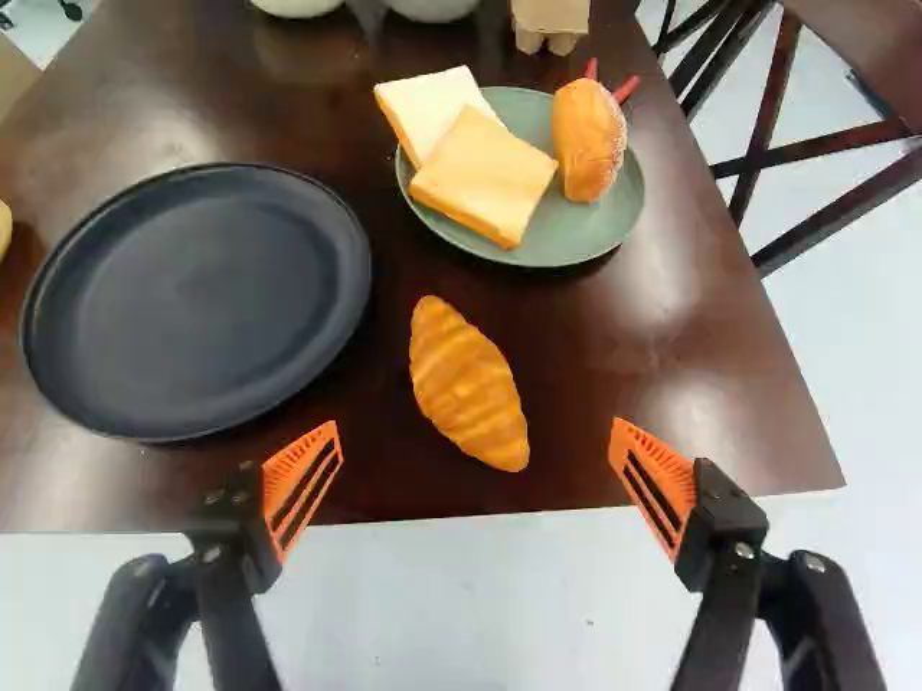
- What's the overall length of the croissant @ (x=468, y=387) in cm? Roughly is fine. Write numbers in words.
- twelve centimetres
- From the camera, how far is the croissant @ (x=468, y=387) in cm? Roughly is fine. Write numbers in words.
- twenty-two centimetres
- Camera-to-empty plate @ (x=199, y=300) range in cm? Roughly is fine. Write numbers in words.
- twenty-seven centimetres
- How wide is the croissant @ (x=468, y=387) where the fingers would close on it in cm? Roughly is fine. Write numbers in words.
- seven centimetres
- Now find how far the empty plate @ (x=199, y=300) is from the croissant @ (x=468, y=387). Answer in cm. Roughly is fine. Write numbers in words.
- twenty-three centimetres
